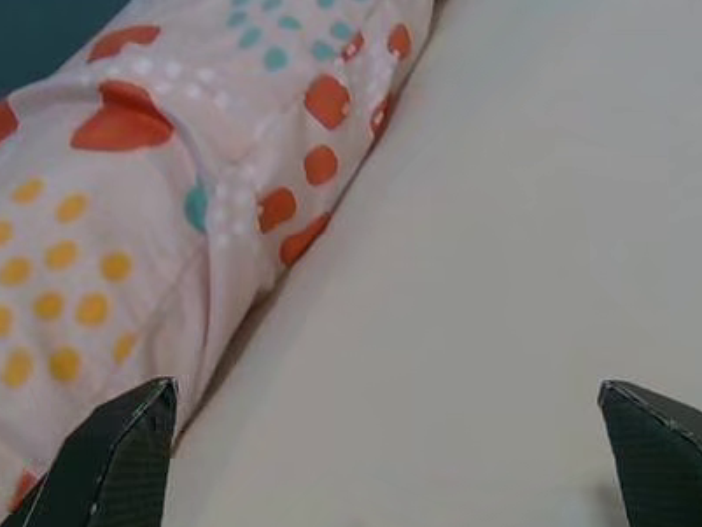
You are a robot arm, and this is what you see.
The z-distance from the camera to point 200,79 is 0.383 m.
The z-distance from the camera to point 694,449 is 0.085 m.
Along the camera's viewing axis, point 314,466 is 0.247 m out.
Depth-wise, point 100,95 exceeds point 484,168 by 0.061 m.
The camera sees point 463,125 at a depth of 0.343 m.
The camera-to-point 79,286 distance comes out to 0.318 m.
